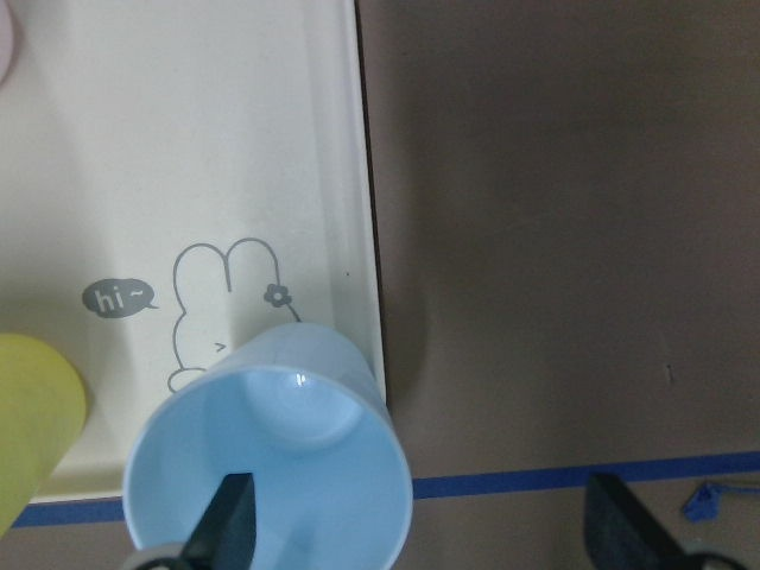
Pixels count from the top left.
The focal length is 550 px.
Input: If the image's left-right axis were kept as is, which side of the blue cup seen at (291, 412) would the yellow cup seen at (40, 386) be on: left or right?
Output: left
Input: Because of the yellow cup seen at (40, 386), which side of the frame is the safe lane, right or left?
Output: right
